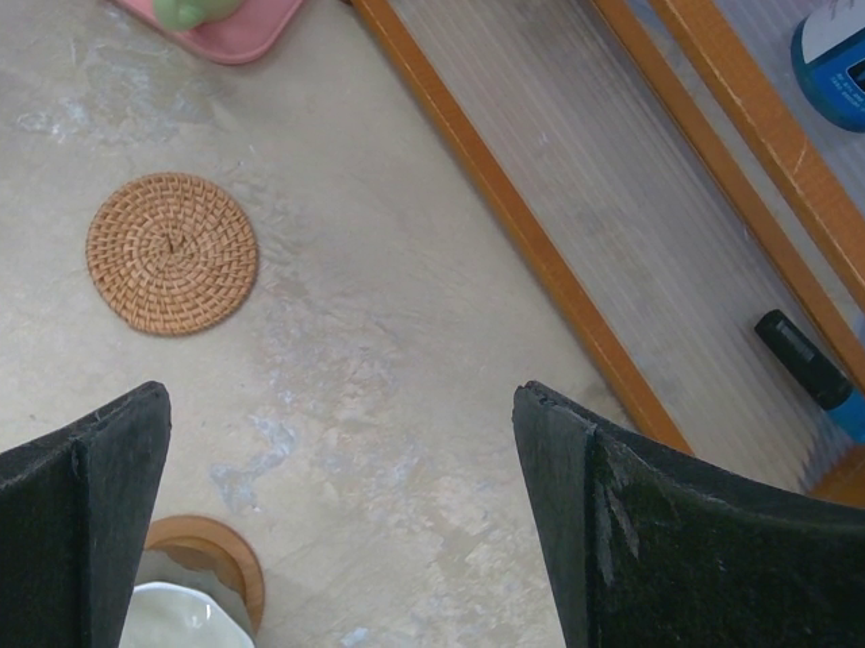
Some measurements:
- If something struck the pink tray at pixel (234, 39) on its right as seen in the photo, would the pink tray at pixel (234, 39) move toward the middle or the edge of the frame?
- the edge
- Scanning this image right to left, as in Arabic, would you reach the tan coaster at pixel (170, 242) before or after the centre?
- after
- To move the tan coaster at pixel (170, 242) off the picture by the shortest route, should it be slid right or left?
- left
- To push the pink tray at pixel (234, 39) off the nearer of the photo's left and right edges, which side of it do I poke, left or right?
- right
